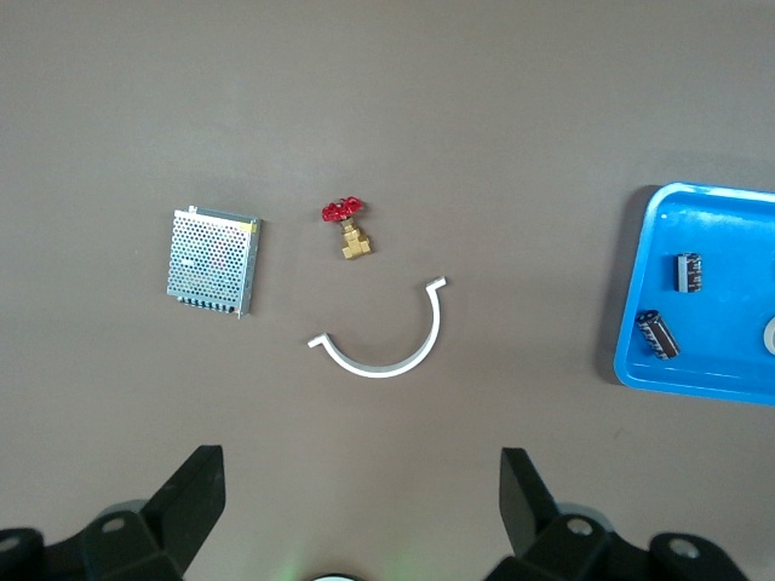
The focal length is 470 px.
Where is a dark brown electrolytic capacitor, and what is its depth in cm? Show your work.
Position in the image: (649, 321)
Edge pixels: (644, 312), (672, 358)
Size in the image = sqrt((672 - 644)**2 + (358 - 312)**2) = 54 px
Physical size ~ 6.9 cm
Distance = focal length * physical size / size in the image = 470 * 6.9 / 54 = 60.1 cm
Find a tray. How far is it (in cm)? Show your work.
Position in the image: (717, 323)
Edge pixels: (692, 395), (718, 186)
Size in the image = sqrt((718 - 692)**2 + (395 - 186)**2) = 211 px
Physical size ~ 26.4 cm
Distance = focal length * physical size / size in the image = 470 * 26.4 / 211 = 58.8 cm
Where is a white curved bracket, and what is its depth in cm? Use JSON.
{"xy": [378, 372], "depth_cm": 62.7}
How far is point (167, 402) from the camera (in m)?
0.67
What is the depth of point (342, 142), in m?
0.60
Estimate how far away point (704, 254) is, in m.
0.60
